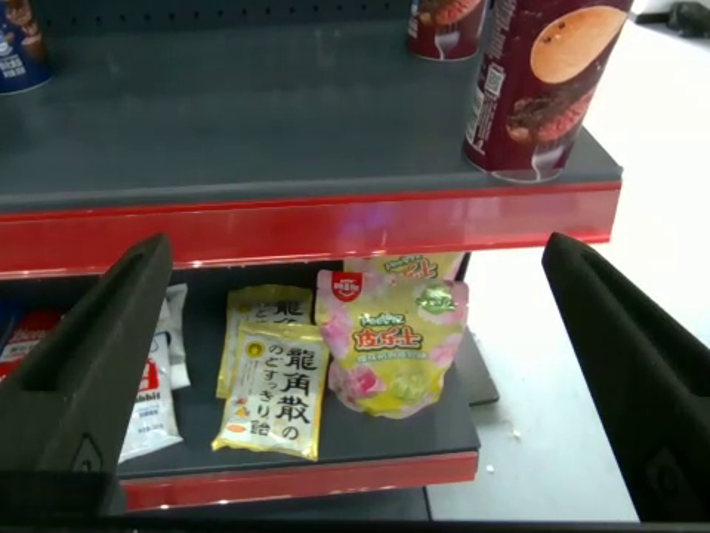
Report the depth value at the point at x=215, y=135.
approx. 346 mm
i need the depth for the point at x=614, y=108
approx. 2165 mm
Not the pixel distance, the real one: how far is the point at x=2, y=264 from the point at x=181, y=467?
approx. 405 mm
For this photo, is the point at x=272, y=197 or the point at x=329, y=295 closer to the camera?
the point at x=272, y=197
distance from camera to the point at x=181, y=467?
approx. 599 mm
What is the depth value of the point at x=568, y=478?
approx. 1161 mm
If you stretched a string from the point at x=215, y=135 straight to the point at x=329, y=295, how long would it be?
approx. 272 mm
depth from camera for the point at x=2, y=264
approx. 285 mm
